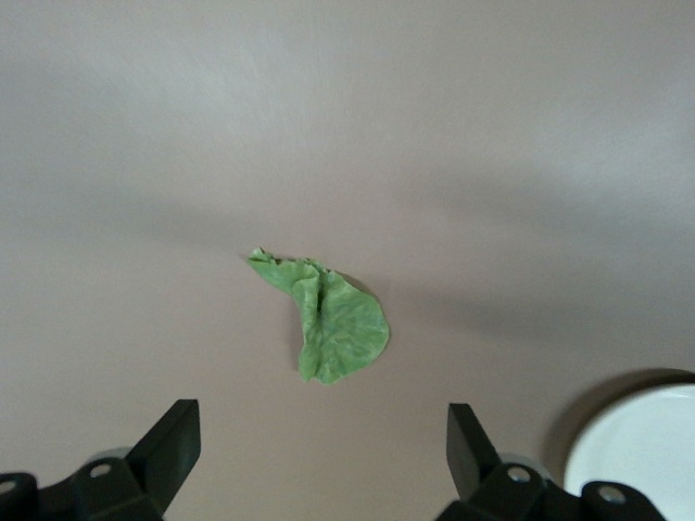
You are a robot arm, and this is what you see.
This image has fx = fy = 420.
Operator: How far am I from the lettuce located at (335, 320), measured at the fingertips? Roughly is fine.
Robot: around 22 centimetres
